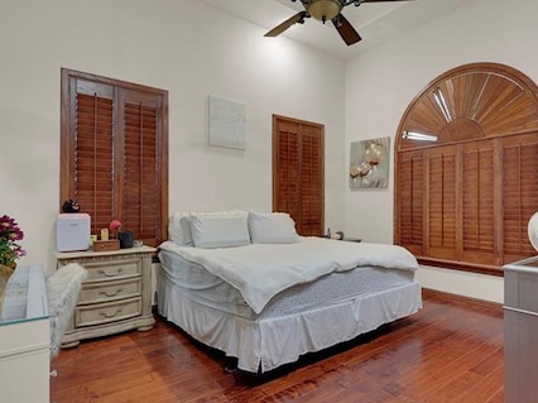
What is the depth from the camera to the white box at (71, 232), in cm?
296.5
